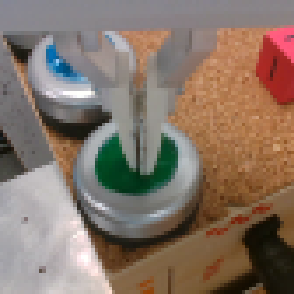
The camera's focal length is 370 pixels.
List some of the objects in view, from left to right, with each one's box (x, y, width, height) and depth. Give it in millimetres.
silver button with blue top: [28, 32, 108, 101], 209 mm
silver button with green top: [74, 122, 129, 120], 173 mm
black handle: [245, 217, 49, 77], 243 mm
red cube: [256, 28, 38, 74], 239 mm

